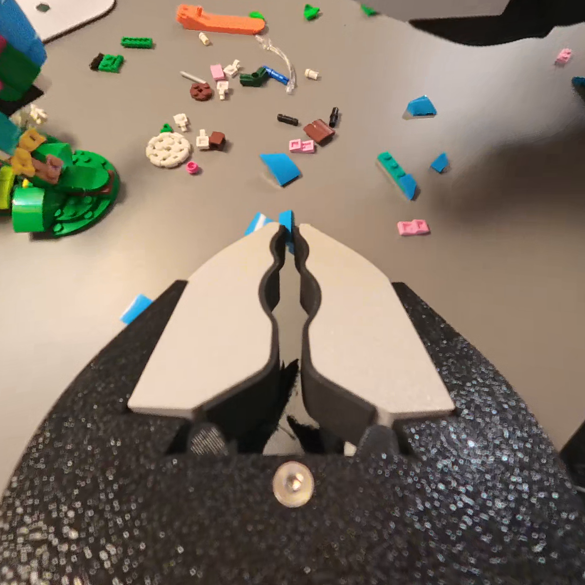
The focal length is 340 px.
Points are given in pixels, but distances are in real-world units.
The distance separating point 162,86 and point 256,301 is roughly 23.4 cm.
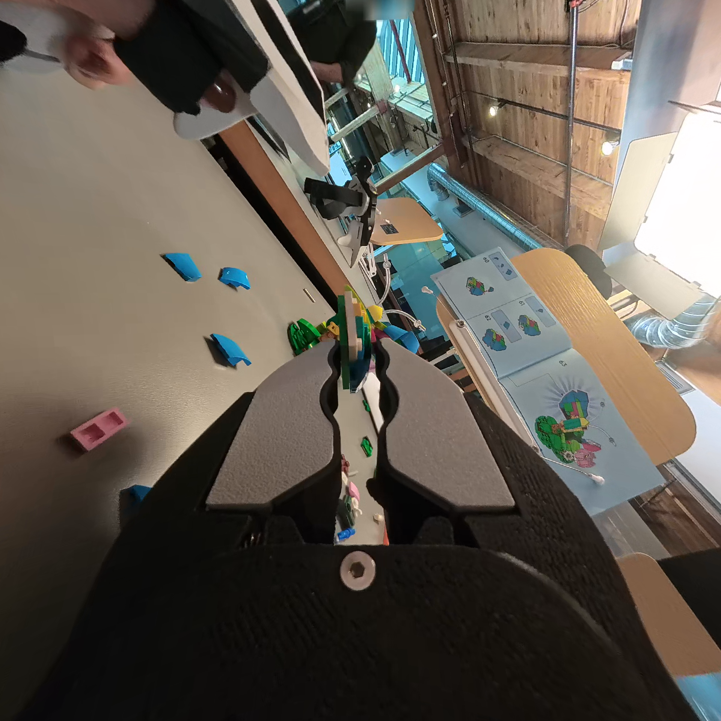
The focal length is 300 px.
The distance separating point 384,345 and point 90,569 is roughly 11.1 cm.
